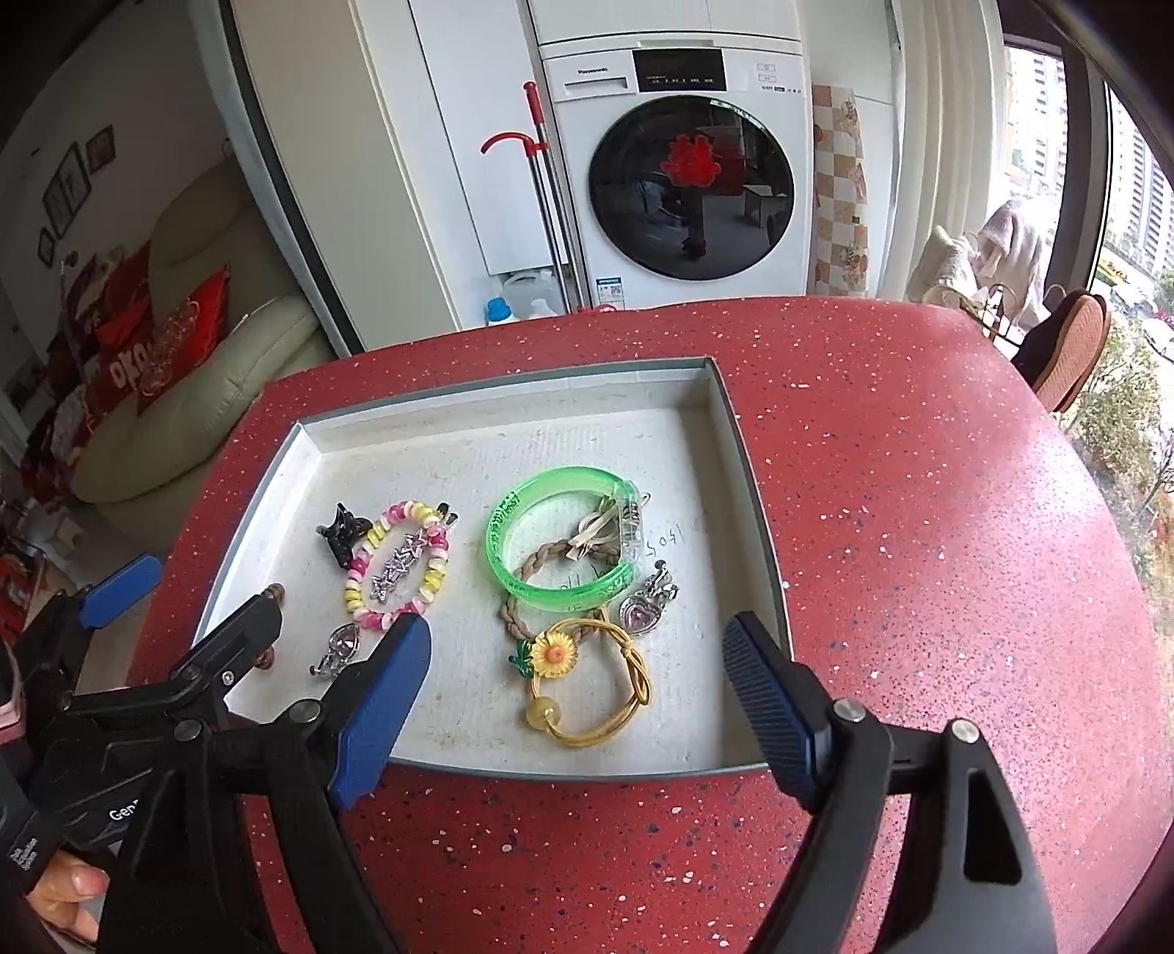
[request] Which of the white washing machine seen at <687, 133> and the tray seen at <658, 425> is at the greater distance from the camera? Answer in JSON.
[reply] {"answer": "white washing machine"}
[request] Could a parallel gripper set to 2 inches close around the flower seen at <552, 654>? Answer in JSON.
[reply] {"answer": true}
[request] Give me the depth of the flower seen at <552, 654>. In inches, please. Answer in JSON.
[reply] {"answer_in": 6.7}
